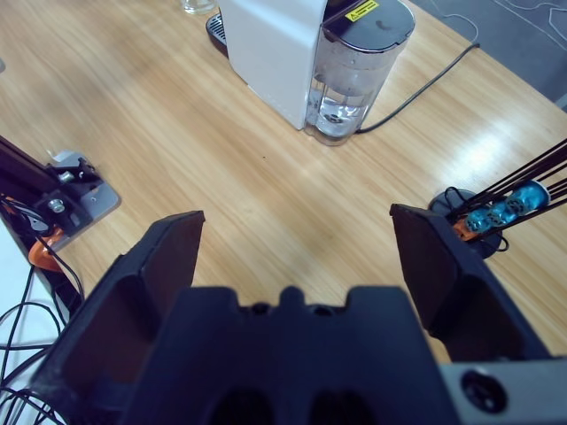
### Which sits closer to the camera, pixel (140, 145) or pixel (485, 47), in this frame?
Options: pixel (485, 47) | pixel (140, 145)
pixel (140, 145)

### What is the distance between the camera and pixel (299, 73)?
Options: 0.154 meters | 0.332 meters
0.332 meters

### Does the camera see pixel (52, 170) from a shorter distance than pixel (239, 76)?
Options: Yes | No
Yes

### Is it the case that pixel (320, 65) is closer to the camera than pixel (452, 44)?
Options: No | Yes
Yes

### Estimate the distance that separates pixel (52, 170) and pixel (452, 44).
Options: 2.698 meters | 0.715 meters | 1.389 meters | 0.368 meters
0.715 meters

